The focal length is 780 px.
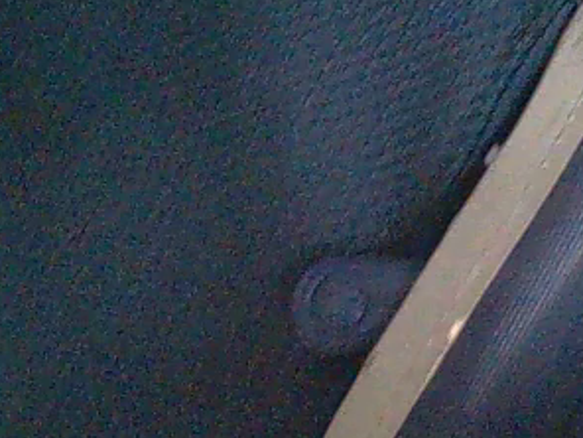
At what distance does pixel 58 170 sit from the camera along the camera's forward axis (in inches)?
5.23

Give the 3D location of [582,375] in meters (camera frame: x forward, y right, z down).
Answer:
(0.100, 0.039, 0.021)

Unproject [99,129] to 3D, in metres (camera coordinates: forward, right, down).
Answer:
(0.131, -0.030, -0.014)

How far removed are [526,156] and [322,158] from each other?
0.101 feet

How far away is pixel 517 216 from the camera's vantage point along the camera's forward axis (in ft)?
0.339

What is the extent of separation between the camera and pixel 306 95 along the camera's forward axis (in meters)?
0.120

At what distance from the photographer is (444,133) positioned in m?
0.113

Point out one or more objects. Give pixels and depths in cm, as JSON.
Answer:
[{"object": "little round stud", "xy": [335, 302], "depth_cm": 11.4}, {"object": "student bag", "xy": [130, 218], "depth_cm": 12.8}]

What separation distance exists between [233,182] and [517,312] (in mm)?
48

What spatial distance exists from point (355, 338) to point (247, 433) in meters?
0.024

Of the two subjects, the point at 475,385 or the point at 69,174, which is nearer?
the point at 475,385

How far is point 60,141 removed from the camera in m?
0.133

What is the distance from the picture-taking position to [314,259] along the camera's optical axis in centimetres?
11.8

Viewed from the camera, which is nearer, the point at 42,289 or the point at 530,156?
the point at 530,156

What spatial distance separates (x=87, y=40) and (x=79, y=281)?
3.9cm

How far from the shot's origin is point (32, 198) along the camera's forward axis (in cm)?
13.4

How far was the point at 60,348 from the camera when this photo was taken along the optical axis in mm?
130
